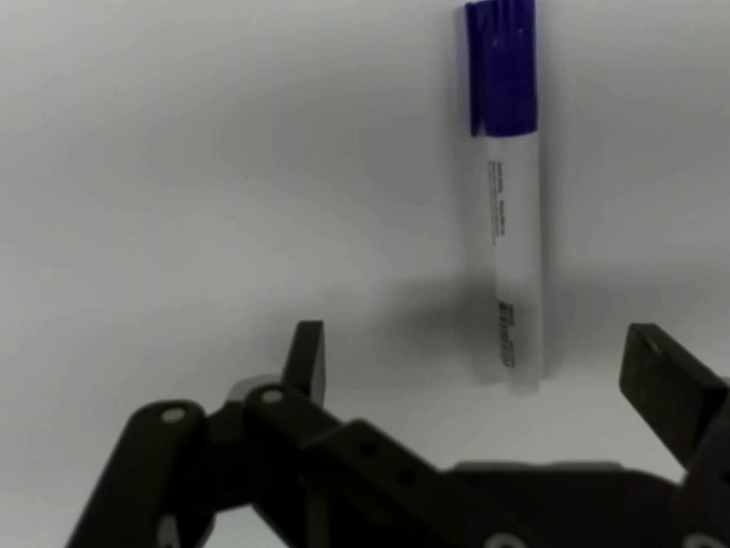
Please give distance of the spot at pixel (691, 182) from the marker seen at (515, 206). In cm, please. Digits only.

6.1

What's the depth of the spot at pixel (634, 141) in this frame in cm? Digits only.

17.7

Give me the range from the camera to the marker seen at (515, 206). In cm, please. Digits only.

17.4

Does the camera see the spot at pixel (217, 345) at a greater distance than the spot at pixel (68, 86)? (Y/N)

Y

Quick check: how far is the spot at pixel (708, 232) from the spot at pixel (634, 141) in cm? Digits only.

4.3

What's the depth of the spot at pixel (537, 172) in this frame in cm? Digits only.

17.2

